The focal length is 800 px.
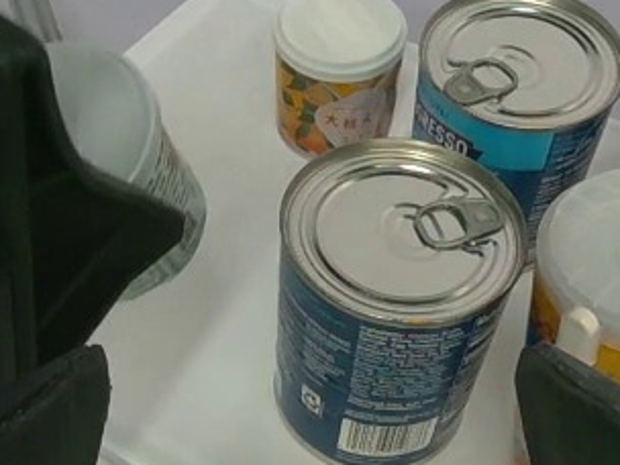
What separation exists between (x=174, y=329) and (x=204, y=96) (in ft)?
0.506

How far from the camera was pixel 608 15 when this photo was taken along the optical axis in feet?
1.862

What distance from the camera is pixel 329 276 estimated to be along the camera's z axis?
26.3 cm

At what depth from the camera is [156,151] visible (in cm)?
24.2

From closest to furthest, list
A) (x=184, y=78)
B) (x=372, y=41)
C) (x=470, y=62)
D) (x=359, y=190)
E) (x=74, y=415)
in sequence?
(x=74, y=415), (x=359, y=190), (x=470, y=62), (x=372, y=41), (x=184, y=78)

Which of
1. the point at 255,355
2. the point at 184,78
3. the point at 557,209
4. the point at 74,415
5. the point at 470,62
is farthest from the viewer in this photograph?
the point at 184,78

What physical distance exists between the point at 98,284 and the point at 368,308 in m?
0.084

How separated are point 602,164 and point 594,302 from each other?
0.223 meters

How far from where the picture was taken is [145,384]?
13.82 inches

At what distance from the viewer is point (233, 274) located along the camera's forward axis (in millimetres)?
391

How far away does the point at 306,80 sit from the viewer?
1.292 feet

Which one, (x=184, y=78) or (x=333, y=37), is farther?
(x=184, y=78)

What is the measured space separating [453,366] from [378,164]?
7.9 cm

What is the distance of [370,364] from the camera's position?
0.882 feet

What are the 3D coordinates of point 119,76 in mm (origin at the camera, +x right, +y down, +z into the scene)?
(-59, -48, 249)

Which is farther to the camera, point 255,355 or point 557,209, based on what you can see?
point 255,355

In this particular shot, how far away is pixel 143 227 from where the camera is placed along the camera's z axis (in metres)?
0.234

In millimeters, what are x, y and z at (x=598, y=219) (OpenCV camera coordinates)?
(84, -4, 232)

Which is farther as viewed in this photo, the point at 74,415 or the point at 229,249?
the point at 229,249

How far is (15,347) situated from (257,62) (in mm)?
324

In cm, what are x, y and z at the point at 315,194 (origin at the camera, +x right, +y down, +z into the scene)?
(0.2, -1.3, 28.6)

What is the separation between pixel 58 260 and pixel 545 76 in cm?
21.6

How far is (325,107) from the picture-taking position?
406 millimetres
